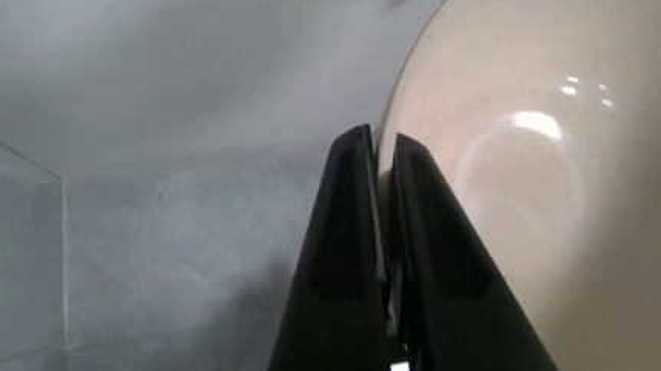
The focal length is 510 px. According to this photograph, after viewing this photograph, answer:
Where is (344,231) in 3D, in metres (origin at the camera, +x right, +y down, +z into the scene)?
(0.002, 0.008, 0.091)

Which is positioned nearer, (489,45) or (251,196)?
(489,45)

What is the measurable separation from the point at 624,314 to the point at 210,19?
0.889 feet

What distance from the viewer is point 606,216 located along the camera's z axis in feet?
0.582

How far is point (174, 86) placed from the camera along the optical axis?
39.9 centimetres

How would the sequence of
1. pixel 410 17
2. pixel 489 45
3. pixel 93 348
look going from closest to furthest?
1. pixel 489 45
2. pixel 410 17
3. pixel 93 348

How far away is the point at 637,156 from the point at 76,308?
0.728 metres

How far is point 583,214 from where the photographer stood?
0.587 feet

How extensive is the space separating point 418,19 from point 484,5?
0.236 metres

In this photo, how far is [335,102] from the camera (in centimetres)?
48.9

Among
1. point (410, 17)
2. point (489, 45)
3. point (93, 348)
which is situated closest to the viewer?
point (489, 45)

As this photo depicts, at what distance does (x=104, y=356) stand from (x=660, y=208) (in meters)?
0.721

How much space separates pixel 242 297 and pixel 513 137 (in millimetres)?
638

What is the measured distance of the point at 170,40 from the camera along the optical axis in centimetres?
32.9

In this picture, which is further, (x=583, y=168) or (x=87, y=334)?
(x=87, y=334)

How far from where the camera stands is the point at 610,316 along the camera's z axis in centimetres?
16.8

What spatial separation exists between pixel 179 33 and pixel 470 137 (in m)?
0.229

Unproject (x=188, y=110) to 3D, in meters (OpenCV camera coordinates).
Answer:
(-0.127, -0.068, 0.451)

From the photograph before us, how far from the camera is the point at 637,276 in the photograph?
170 mm

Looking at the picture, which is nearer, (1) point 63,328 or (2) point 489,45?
(2) point 489,45

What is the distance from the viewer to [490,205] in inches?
6.77

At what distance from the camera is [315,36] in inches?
13.87

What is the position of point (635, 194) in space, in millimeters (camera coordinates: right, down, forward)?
(108, 3, 174)
